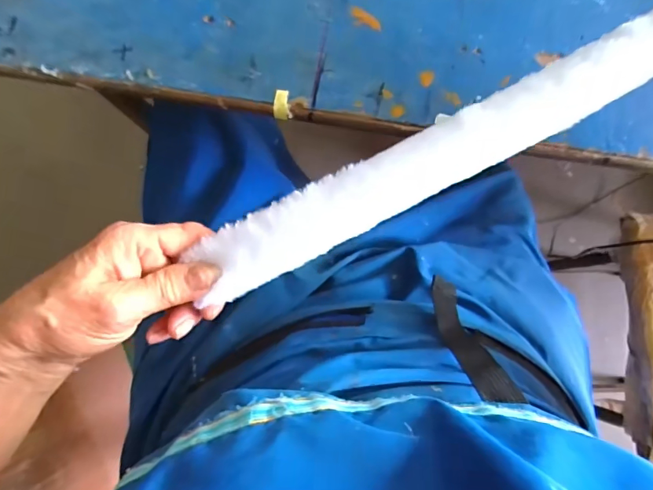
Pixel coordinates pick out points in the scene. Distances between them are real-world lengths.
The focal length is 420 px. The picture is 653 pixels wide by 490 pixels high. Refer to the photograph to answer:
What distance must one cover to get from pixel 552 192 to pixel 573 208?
63 millimetres

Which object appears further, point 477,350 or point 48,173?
point 48,173

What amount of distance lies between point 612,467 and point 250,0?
35.0 centimetres

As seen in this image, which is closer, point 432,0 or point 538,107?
point 538,107

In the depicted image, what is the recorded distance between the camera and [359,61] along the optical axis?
1.016ft

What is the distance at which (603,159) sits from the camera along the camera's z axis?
0.301 metres

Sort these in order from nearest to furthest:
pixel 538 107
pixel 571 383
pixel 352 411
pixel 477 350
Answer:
pixel 352 411 → pixel 538 107 → pixel 477 350 → pixel 571 383

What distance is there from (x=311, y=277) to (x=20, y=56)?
250 mm

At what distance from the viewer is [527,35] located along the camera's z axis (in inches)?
12.33

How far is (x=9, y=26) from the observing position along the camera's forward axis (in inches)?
12.28

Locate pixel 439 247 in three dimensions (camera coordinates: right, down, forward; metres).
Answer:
(0.106, 0.004, 0.391)

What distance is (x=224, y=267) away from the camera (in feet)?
0.779

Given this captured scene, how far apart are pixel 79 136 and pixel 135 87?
941 millimetres

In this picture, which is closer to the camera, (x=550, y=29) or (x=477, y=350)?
(x=477, y=350)

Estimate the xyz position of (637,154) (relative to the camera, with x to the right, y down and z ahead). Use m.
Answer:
(0.224, -0.065, 0.297)

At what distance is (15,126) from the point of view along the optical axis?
995 millimetres

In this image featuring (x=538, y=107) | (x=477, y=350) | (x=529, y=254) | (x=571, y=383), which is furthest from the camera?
(x=529, y=254)

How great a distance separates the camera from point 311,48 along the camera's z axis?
1.021 feet

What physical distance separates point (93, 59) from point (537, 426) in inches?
13.69

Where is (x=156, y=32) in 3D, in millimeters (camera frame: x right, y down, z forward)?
(-117, -146, 312)

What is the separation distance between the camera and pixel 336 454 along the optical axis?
0.165 m

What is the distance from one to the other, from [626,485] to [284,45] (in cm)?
31.8

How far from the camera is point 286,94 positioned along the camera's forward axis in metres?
0.305
